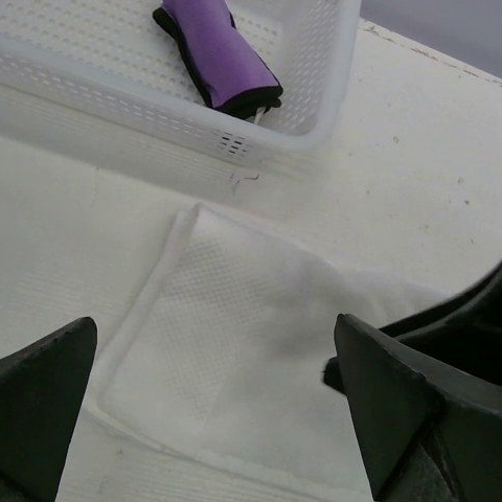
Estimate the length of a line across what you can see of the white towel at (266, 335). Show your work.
Real size: about 19.0 cm
Endpoints: (217, 467), (299, 248)
Size in pixels = sqrt((299 - 217)^2 + (467 - 248)^2) = 234 px
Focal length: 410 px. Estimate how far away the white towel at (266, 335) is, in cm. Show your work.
Distance = focal length * real size / size in pixels = 410 * 19.0 / 234 = 33.3 cm
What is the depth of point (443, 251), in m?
0.432
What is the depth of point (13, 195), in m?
0.333
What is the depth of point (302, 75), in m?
0.374
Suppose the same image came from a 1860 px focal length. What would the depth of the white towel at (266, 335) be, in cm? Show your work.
Distance = focal length * real size / size in pixels = 1860 * 19.0 / 234 = 151.0 cm
